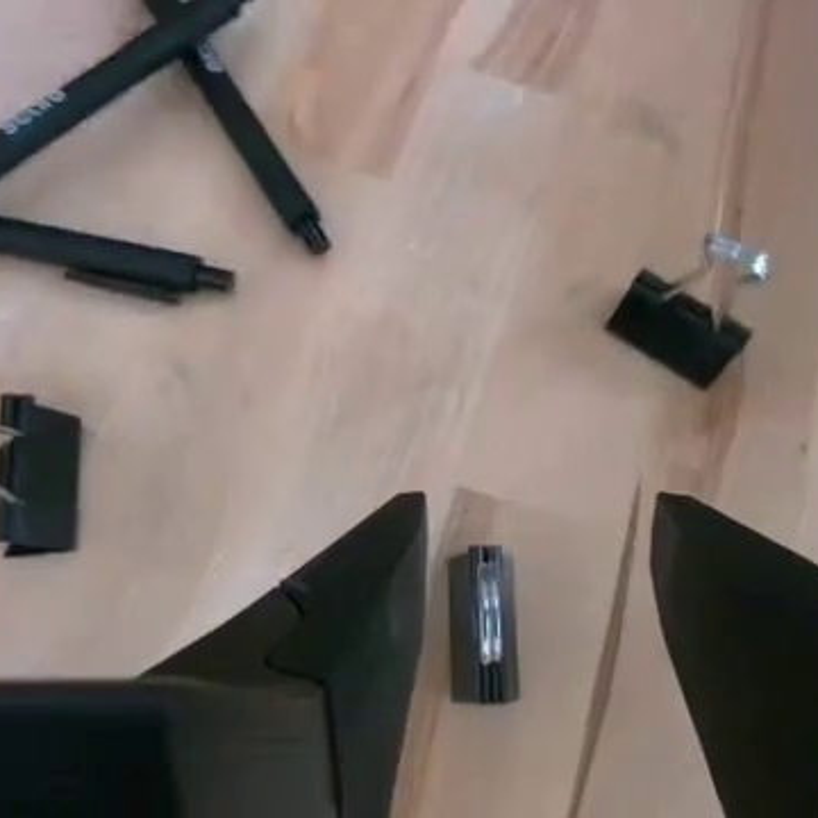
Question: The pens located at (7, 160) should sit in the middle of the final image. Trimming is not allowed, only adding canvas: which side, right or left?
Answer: left

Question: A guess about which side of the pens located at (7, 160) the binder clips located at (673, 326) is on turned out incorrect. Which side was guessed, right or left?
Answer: left

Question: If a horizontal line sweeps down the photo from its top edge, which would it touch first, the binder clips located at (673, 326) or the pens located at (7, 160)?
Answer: the pens

